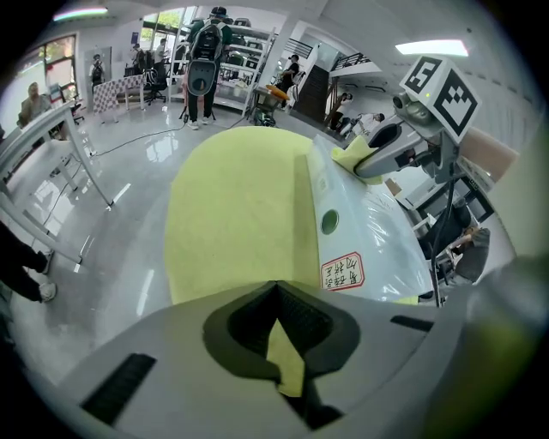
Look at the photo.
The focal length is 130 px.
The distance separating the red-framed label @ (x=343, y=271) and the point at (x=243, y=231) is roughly 4 in.
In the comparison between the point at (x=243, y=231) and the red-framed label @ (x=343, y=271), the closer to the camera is the red-framed label @ (x=343, y=271).
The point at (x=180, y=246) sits 4 in from the camera.
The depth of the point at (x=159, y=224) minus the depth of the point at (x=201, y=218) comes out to 24 in.
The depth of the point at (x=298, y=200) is 6 in.
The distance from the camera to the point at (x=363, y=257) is 4 in.
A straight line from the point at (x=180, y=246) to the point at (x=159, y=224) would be 37 in long.
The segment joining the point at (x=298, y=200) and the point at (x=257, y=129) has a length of 9 in.
